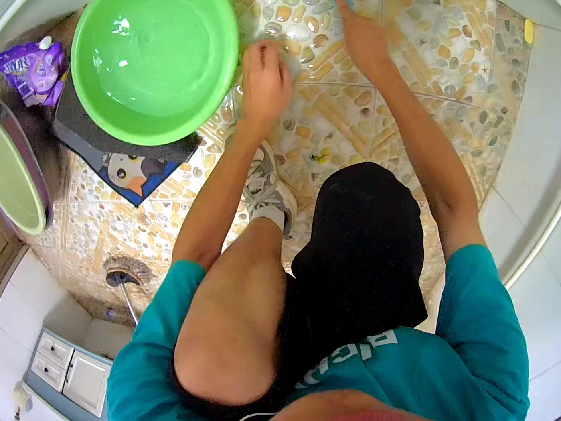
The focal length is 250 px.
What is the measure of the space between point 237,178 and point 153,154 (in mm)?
325

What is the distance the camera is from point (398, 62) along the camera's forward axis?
0.387 meters

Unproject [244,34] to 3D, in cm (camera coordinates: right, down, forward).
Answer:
(-6.9, -33.3, 37.6)

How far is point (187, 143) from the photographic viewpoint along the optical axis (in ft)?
1.770

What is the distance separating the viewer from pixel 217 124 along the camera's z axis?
50.9cm

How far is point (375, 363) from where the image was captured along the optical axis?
19.1 centimetres

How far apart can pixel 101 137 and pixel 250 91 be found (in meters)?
0.440

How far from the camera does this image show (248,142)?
366 millimetres

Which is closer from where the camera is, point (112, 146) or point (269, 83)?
point (269, 83)

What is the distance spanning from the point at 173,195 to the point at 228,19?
0.489 m

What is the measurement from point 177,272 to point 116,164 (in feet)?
1.511

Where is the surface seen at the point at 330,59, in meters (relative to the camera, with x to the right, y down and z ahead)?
(0.095, -0.291, 0.405)

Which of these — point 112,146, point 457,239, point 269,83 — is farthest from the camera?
point 112,146

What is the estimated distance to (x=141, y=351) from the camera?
19.5cm

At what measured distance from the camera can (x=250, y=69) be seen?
341mm

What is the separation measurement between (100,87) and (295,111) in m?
0.421

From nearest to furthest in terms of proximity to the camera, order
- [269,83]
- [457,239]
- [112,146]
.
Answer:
1. [457,239]
2. [269,83]
3. [112,146]

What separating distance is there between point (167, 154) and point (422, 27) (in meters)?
0.644

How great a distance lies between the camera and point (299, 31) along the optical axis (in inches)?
14.51

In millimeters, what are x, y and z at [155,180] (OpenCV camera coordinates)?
(-341, -81, 604)

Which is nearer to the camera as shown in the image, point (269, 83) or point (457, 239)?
point (457, 239)

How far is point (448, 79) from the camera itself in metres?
0.388
